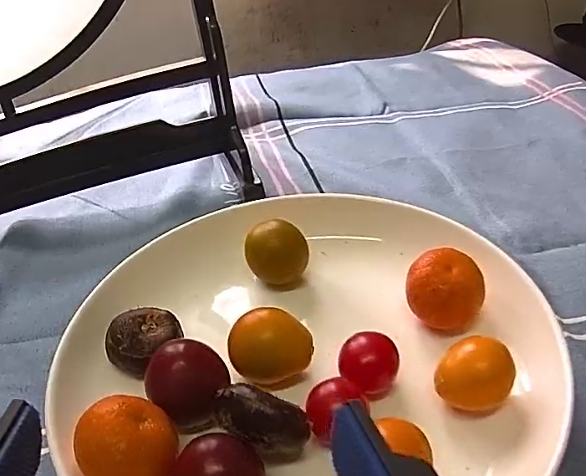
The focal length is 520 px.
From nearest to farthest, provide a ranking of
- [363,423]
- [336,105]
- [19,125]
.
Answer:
[363,423], [19,125], [336,105]

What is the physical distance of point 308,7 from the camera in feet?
3.453

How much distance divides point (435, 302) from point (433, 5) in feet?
3.398

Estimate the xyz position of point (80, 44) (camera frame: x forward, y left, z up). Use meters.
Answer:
(0.352, 0.156, 0.153)

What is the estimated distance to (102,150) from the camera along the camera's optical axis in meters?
0.398

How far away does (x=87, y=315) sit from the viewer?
26.2 centimetres

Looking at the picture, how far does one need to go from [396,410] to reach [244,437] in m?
0.081

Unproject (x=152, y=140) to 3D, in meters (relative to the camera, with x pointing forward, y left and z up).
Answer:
(0.408, 0.113, 0.081)

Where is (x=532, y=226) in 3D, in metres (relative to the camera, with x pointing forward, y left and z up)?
(0.354, -0.180, 0.012)

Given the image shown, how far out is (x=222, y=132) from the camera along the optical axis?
0.418m

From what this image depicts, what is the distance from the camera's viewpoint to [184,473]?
17.8 centimetres

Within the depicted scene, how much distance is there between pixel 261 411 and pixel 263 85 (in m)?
0.483

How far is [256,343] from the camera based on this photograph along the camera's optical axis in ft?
0.787

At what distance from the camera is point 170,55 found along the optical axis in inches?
40.68

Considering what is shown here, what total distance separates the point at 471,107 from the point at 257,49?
2.201 feet

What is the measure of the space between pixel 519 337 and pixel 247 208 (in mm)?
187

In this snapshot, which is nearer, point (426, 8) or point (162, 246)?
point (162, 246)

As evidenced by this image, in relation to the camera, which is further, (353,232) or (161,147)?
(161,147)

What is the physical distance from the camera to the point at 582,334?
26.9 centimetres

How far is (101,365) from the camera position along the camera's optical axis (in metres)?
0.250

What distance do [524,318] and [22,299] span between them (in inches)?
12.88

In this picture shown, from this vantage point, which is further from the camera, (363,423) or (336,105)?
(336,105)

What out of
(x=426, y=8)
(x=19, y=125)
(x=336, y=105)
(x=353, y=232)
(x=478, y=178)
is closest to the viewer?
(x=353, y=232)
